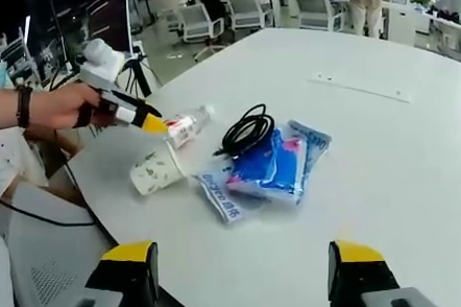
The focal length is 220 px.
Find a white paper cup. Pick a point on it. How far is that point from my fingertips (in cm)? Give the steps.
Where the fingertips would meet: at (255, 235), depth ≈ 12.8 cm
White paper cup: at (158, 170), depth ≈ 32.2 cm
Ahead = object depth - fingertip depth = 32.2 - 12.8 = 19.4 cm
Right of the fingertips ≈ -13.2 cm
Down from the fingertips ≈ -1.7 cm
Distance = √(ahead² + right² + down²) = √(19.4² + (-13.2)² + (-1.7)²) = 23.5 cm
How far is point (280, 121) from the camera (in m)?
0.440
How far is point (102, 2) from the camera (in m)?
0.528
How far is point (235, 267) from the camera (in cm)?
23.8
